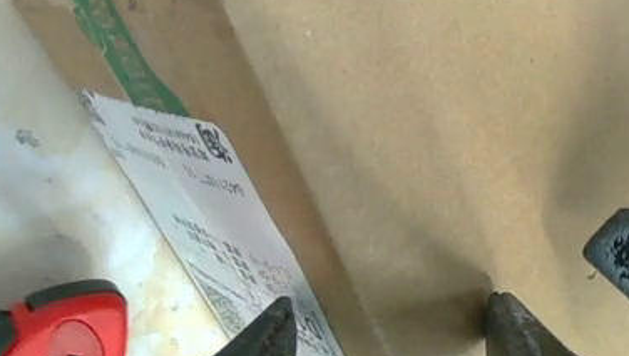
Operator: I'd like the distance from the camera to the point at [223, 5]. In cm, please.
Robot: 10.3
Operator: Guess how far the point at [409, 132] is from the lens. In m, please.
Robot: 0.125
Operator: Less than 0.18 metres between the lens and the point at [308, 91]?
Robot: yes
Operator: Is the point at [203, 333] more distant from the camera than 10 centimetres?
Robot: yes
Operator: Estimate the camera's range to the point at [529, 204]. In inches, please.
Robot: 5.7
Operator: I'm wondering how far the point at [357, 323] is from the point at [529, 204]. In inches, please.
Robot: 1.8
